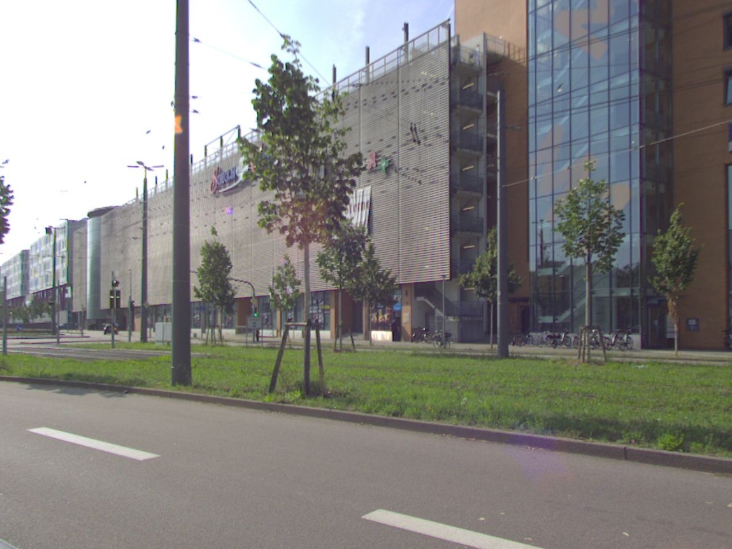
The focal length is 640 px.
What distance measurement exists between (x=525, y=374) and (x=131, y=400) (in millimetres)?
11193

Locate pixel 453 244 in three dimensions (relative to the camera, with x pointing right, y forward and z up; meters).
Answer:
(6.73, 49.58, 2.23)

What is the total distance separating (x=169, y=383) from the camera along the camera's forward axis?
1398cm

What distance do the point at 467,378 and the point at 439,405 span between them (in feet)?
22.4

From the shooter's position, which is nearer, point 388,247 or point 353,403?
point 353,403

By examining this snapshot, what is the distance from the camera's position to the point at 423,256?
52.2 metres

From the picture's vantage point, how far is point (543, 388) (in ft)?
45.8

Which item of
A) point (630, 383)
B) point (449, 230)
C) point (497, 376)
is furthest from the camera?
point (449, 230)

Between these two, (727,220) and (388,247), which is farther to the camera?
(388,247)

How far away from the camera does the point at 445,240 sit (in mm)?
47730

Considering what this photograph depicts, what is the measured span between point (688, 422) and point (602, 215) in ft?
41.8

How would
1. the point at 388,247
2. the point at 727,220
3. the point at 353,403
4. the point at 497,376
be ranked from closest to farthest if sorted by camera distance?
the point at 353,403, the point at 497,376, the point at 727,220, the point at 388,247

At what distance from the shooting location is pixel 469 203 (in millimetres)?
50489

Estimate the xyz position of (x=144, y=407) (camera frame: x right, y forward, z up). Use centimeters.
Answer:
(-366, 1026, -213)

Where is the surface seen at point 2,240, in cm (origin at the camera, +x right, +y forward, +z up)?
(-1066, 1824, 96)

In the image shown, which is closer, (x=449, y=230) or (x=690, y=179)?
(x=690, y=179)

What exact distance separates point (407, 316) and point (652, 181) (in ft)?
65.6

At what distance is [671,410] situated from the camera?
1032 cm

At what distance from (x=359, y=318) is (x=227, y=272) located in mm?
25131

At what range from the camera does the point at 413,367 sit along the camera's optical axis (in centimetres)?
2081

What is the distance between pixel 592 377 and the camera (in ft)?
55.7

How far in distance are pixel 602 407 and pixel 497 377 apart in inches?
267

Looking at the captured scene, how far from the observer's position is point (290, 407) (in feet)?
30.6
